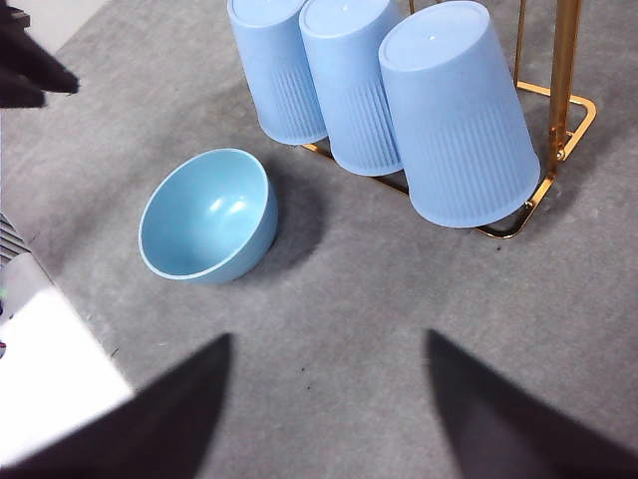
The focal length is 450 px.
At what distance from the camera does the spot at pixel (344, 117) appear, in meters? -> About 0.294 meters.
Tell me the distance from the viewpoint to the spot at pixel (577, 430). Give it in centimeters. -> About 7.6 centimeters.
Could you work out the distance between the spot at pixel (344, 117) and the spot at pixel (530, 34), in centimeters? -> About 21.0 centimeters.
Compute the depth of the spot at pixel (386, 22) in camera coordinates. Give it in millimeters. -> About 251 millimeters.
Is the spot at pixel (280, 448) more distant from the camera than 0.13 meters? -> Yep.
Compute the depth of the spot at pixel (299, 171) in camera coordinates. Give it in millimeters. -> About 417 millimeters.
